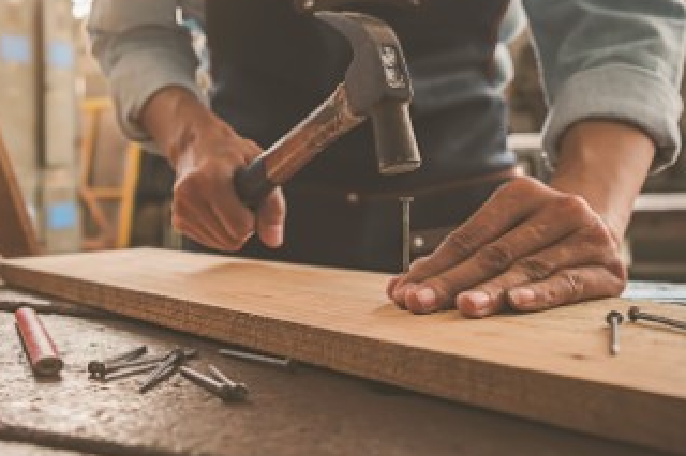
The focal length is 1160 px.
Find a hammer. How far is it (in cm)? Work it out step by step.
Position in the image: (346, 110)
Edge pixels: (254, 206), (401, 48)
Apparent size = √((401 - 254)² + (206 - 48)²) = 216 px
Physical size ≈ 21.5 cm
Distance from the camera = focal length · physical size / apparent size = 1160 · 21.5 / 216 = 115.5 cm
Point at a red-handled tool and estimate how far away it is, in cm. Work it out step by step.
Position in the image: (37, 343)
Edge pixels: (22, 307), (52, 375)
Apparent size = √((52 - 22)² + (375 - 307)²) = 74 px
Physical size ≈ 7.2 cm
Distance from the camera = focal length · physical size / apparent size = 1160 · 7.2 / 74 = 112.9 cm
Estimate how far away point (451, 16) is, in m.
1.632
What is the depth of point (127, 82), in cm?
174.0
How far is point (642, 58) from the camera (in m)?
1.483
